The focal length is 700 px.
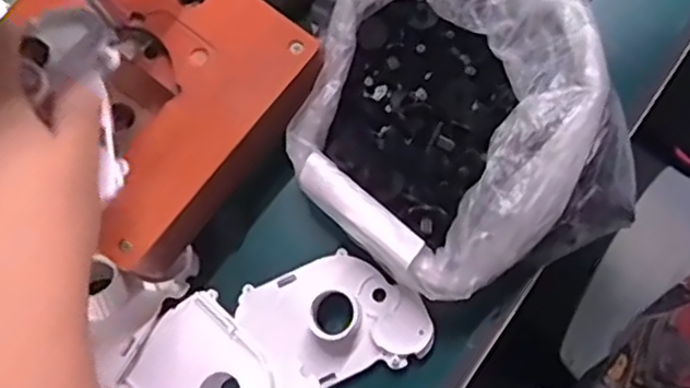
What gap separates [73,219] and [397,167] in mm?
175

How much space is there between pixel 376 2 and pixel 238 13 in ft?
0.251

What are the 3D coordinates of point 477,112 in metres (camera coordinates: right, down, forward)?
(0.083, -0.051, 0.423)

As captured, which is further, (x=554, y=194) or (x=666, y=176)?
(x=666, y=176)

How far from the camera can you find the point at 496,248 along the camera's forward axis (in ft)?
1.170

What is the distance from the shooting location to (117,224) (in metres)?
0.359

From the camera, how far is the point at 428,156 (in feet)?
1.301

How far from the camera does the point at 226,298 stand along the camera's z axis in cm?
40.7

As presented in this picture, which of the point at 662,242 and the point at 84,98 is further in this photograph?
the point at 662,242

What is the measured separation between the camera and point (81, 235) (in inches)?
11.53

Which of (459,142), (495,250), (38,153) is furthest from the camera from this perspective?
(459,142)

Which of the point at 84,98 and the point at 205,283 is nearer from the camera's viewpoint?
the point at 84,98

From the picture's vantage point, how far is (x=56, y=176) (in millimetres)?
292

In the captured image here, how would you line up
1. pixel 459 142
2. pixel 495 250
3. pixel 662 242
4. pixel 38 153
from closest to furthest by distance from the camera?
pixel 38 153 < pixel 495 250 < pixel 459 142 < pixel 662 242

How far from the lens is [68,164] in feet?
0.972

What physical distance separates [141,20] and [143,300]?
152 mm

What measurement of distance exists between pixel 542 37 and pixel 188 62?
0.199 metres

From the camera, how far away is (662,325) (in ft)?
1.254

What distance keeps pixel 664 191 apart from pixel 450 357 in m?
0.270

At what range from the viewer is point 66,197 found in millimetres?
292

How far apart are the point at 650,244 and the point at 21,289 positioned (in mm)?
438

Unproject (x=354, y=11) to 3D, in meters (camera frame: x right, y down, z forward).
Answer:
(0.006, -0.103, 0.385)

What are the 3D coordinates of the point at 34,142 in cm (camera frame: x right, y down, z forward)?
(-12.3, -2.1, 29.0)
